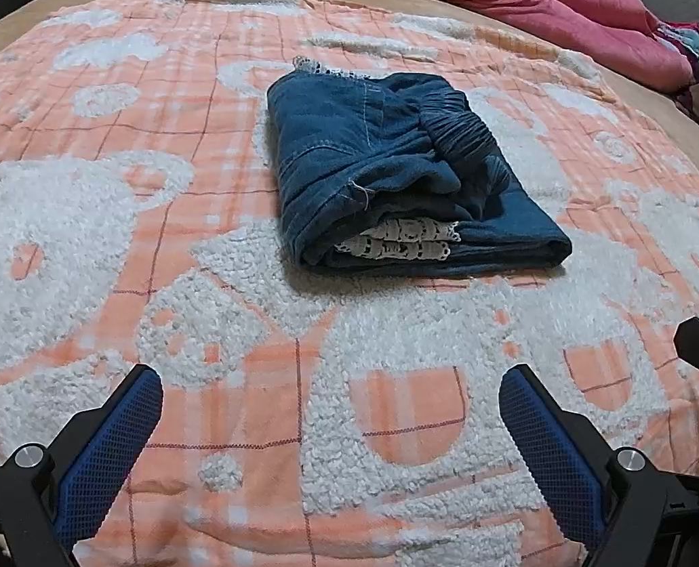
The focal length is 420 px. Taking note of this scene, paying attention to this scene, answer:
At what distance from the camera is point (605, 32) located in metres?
0.80

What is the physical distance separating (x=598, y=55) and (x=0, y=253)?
46.40 inches

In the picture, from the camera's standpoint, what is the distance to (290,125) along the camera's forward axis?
22.8 cm

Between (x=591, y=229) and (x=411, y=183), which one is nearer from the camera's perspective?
(x=411, y=183)

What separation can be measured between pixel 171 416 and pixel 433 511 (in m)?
0.12

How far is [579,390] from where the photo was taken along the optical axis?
201 millimetres

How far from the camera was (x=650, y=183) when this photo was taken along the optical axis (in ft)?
1.28

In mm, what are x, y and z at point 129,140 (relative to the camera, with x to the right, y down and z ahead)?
(-163, -105, 267)

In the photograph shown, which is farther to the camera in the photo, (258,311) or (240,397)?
(258,311)

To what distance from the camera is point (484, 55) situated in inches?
20.19

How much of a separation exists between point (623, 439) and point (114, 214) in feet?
1.06

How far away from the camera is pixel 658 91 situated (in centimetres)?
85.5

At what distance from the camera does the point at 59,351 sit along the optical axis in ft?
0.52

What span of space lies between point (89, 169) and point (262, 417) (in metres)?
0.21

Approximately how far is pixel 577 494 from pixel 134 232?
23.3cm

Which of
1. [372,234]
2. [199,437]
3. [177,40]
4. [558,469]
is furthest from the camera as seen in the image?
[177,40]

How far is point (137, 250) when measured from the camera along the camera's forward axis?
20.5cm

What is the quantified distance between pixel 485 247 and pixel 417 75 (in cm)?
21.1

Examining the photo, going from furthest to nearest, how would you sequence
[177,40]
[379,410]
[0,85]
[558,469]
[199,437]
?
[177,40] → [0,85] → [379,410] → [199,437] → [558,469]

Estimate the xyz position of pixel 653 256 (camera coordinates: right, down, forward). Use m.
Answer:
(0.270, -0.019, 0.297)

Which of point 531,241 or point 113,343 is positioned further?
point 531,241

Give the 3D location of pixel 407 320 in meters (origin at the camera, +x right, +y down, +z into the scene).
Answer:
(0.030, 0.019, 0.212)

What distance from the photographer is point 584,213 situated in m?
0.32
